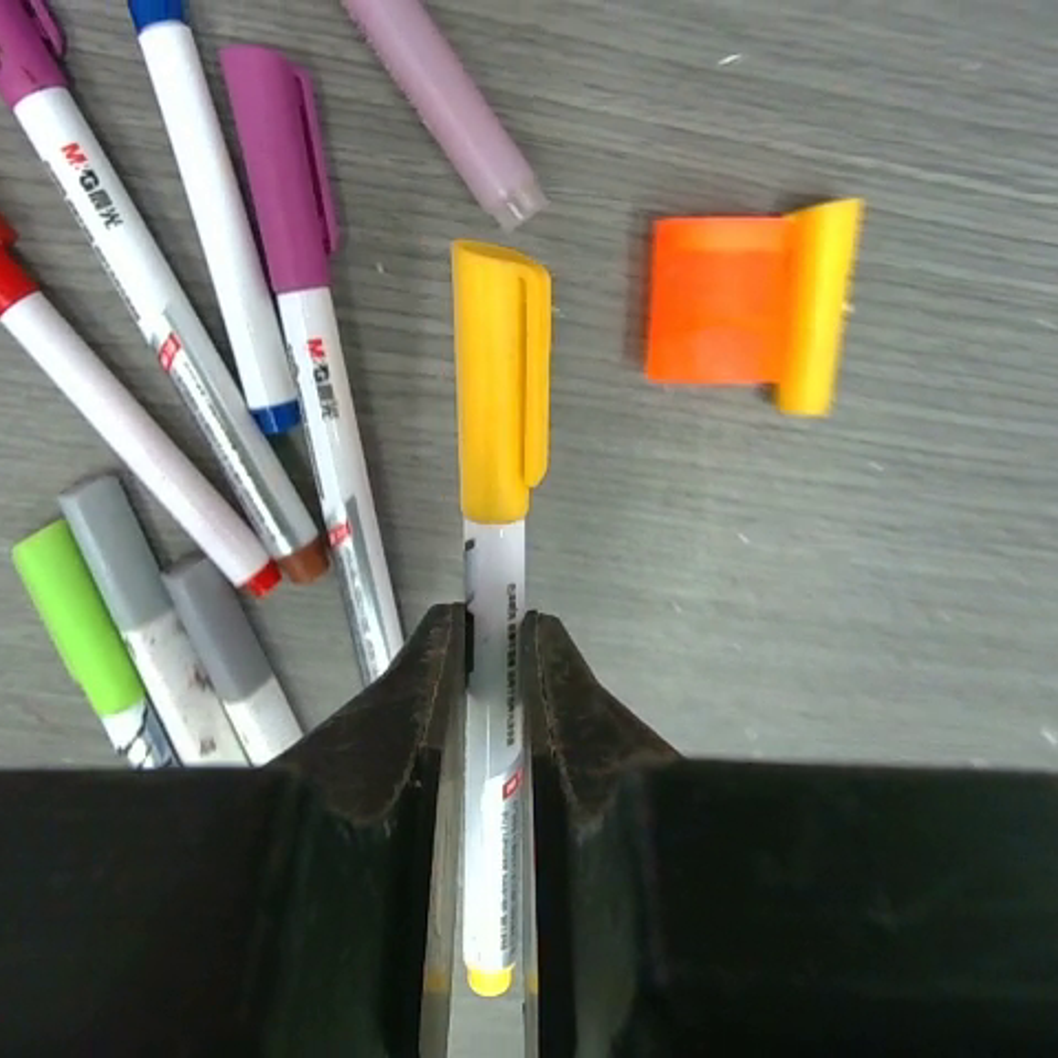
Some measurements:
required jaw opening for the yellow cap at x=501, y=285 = 1.3 cm
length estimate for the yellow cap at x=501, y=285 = 4.0 cm
